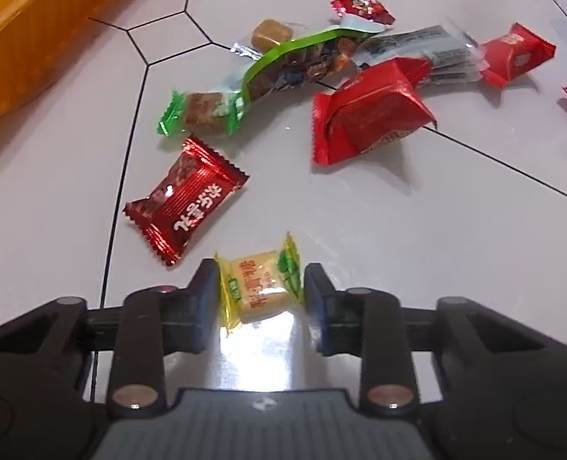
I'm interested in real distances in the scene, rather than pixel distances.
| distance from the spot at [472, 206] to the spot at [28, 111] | 26 cm. |
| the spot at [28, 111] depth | 22 cm. |
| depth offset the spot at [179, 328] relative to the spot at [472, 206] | -12 cm. |
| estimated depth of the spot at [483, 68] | 25 cm. |
